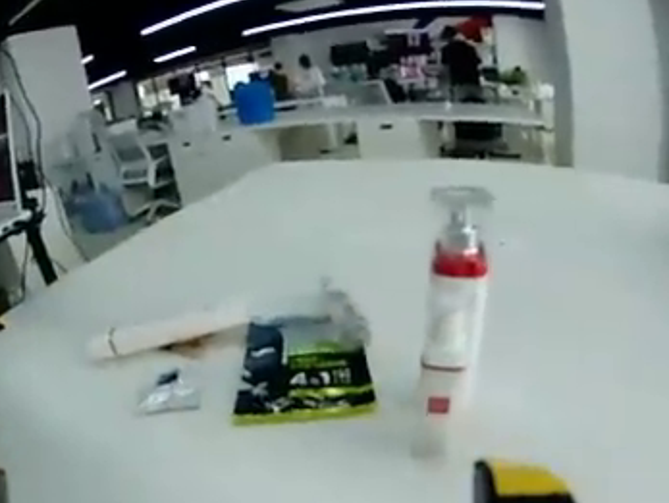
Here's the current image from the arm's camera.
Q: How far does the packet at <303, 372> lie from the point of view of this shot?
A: About 343 millimetres.
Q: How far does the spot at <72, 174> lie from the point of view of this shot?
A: About 3693 millimetres.
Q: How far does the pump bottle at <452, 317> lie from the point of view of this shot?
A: About 240 millimetres.
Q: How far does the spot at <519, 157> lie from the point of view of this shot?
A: About 3076 millimetres.
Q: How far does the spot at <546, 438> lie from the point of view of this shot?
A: About 251 millimetres.
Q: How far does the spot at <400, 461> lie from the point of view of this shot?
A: About 252 millimetres.
